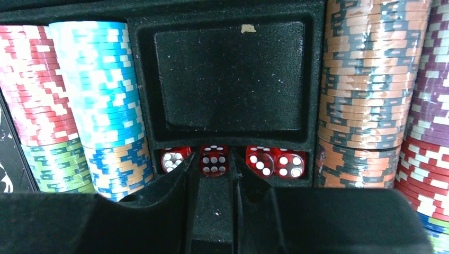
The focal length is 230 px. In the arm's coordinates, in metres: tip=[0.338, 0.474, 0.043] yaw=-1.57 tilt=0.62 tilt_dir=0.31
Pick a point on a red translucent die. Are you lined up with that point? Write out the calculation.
Red translucent die: at (214, 153)
Where the gripper would land, going straight down: (212, 156)
Error right in the picture ≈ 0.000 m
Error up in the picture ≈ 0.002 m
Picture right, in the arm's axes = (cos(yaw), sin(yaw)) = (cos(-1.57), sin(-1.57)) = (0.001, -1.000)
Picture up, in the arm's axes = (-sin(yaw), cos(yaw)) = (1.000, 0.001)
Move = error right × picture right + error up × picture up = 0.000 × (0.001, -1.000) + 0.002 × (1.000, 0.001) = (0.002, 0.000) m
New position = tip + move = (0.338, 0.474) + (0.002, 0.000) = (0.340, 0.474) m
Distance to move = √(0.002² + 0.000²) = 0.002 m
Lined up (within 0.02 m)? 0.002 < 0.02, so yes
